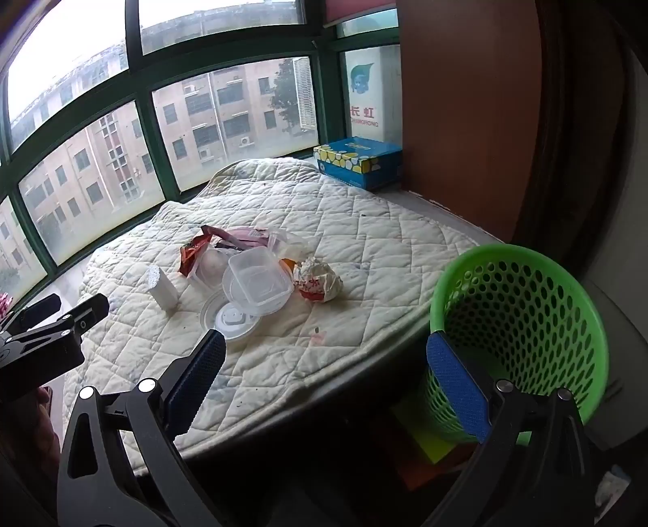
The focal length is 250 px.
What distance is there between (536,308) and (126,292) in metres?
0.754

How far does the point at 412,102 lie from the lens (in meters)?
0.417

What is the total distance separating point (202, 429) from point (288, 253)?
0.303 m

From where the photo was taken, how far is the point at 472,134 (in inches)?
13.54

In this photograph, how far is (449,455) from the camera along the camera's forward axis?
0.288 metres

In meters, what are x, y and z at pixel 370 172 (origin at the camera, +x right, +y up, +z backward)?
(0.102, 0.207, -0.547)

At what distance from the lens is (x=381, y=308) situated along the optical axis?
12.26 inches

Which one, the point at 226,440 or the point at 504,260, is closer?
the point at 226,440

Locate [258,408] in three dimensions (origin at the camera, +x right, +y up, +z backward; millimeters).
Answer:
(-72, -156, -226)

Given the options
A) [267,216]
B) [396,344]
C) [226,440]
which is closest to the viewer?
[226,440]

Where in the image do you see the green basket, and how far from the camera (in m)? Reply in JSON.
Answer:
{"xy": [523, 324], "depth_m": 0.316}

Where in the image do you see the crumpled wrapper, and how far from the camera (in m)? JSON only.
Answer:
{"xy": [317, 280], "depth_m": 0.309}

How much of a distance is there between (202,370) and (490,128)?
47.5cm

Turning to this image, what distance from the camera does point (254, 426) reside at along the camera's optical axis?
21.4 cm

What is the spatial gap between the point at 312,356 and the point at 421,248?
247mm

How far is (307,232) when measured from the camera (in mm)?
467

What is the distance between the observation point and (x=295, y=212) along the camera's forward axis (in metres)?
0.533

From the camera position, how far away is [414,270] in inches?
13.98

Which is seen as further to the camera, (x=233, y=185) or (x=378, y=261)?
(x=233, y=185)
